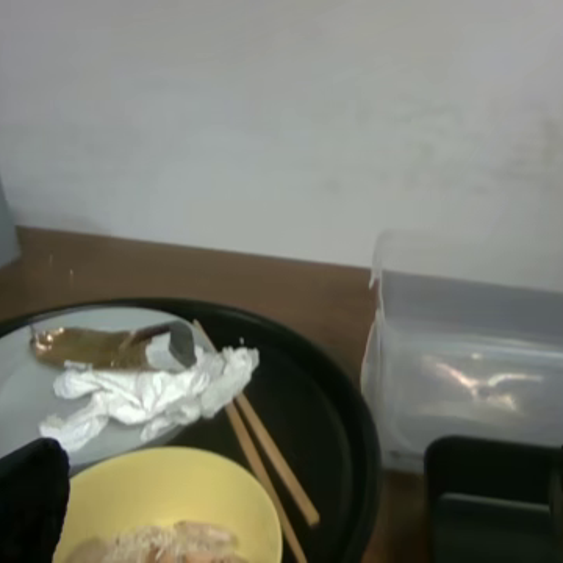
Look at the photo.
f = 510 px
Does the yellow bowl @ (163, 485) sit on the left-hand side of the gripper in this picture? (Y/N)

Y

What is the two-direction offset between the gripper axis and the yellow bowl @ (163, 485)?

The gripper should go 8 cm left and 14 cm down.

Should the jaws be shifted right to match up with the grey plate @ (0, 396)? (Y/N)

N

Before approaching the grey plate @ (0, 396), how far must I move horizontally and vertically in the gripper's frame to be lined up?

Aligning the claw with the grey plate @ (0, 396) in the end effector's frame takes 23 cm left and 16 cm down.

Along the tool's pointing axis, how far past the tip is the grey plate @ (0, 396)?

Roughly 23 cm ahead of the tips.

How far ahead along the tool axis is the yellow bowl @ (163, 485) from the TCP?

Approx. 13 cm.

